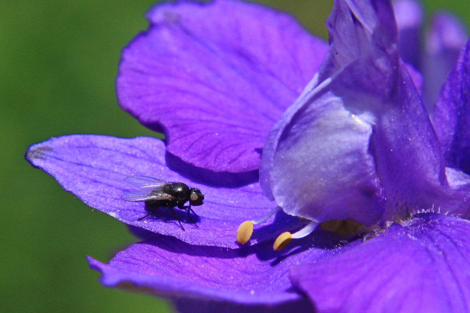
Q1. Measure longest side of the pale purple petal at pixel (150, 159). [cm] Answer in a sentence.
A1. End to end, the pale purple petal at pixel (150, 159) spans about 2 centimeters.

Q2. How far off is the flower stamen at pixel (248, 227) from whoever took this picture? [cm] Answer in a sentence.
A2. From the lens, the flower stamen at pixel (248, 227) is about 5 centimeters away.

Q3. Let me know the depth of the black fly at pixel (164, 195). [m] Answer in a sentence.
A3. The estimated depth of the black fly at pixel (164, 195) from the camera is 0.05 meters.

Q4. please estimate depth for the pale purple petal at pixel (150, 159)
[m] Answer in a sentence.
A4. The pale purple petal at pixel (150, 159) is at a depth of 0.06 meters.

